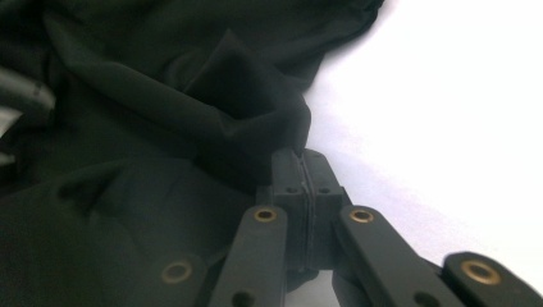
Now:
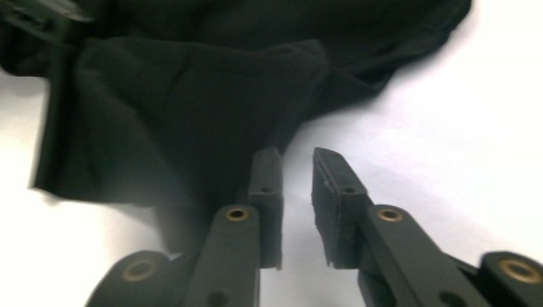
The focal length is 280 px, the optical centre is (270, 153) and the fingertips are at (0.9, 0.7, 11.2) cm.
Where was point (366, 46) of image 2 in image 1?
[295, 28]
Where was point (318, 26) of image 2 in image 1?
[247, 11]
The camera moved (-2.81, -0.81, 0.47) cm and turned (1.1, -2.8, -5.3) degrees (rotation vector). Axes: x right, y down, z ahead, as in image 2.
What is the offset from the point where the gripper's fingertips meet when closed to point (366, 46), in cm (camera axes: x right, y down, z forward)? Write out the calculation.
Same point in image 1: (295, 28)
Lens distortion: small
Corrected for the turn = (295, 28) rotated by (-1.1, 2.8, 5.3) degrees = (320, 37)
Parallax in x = 320 - 366 = -46 px
Pixels from centre = 320 - 270 = 50 px
Depth = (focal length × move right - pixels from centre × move ahead) / parallax = (280 × (-2.81) - 50 × 0.47) / (-46) = (-786.8 - 23.5) / (-46) = -810.3 / (-46) = 17.6 cm
Right of the camera = (x - centre x) × depth / focal length = (366 - 270) × 17.6 / 280 = 6.0 cm
Down from the camera = (y - centre y) × depth / focal length = (46 - 153) × 17.6 / 280 = -6.7 cm
Offset = (right, down, depth) - fingertips = (6.0, -6.7, 17.6) - (0.9, 0.7, 11.2) = (5.1, -7.4, 6.4) cm
Between the fingers? no
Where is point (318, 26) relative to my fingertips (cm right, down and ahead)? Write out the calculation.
Same point in image 1: (247, 11)
Lens distortion: small
Corrected for the turn = (247, 11) rotated by (-1.1, 2.8, 5.3) degrees = (274, 17)
Parallax in x = 274 - 318 = -44 px
Pixels from centre = 274 - 270 = 4 px
Depth = (focal length × move right - pixels from centre × move ahead) / parallax = (280 × (-2.81) - 4 × 0.47) / (-44) = (-786.8 - 1.88) / (-44) = -788.68 / (-44) = 17.9 cm
Right of the camera = (x - centre x) × depth / focal length = (318 - 270) × 17.9 / 280 = 3.1 cm
Down from the camera = (y - centre y) × depth / focal length = (26 - 153) × 17.9 / 280 = -8.1 cm
Offset = (right, down, depth) - fingertips = (3.1, -8.1, 17.9) - (0.9, 0.7, 11.2) = (2.2, -8.8, 6.7) cm
Between the fingers? no
